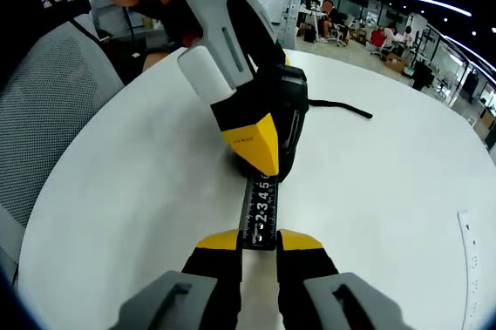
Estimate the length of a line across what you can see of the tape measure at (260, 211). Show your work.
Actual size: about 2.5 cm
Opposite edges: (242, 211), (276, 212)
Size in pixels = sqrt((276 - 242)^2 + (212 - 211)^2) = 34 px
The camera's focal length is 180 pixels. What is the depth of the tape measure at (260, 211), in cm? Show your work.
Depth = focal length * actual size / size in pixels = 180 * 2.5 / 34 = 13.2 cm
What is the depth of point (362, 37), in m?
4.108
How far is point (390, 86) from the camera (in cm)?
38.7
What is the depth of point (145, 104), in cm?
22.8
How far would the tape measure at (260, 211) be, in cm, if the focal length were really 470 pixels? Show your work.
Depth = focal length * actual size / size in pixels = 470 * 2.5 / 34 = 34.6 cm
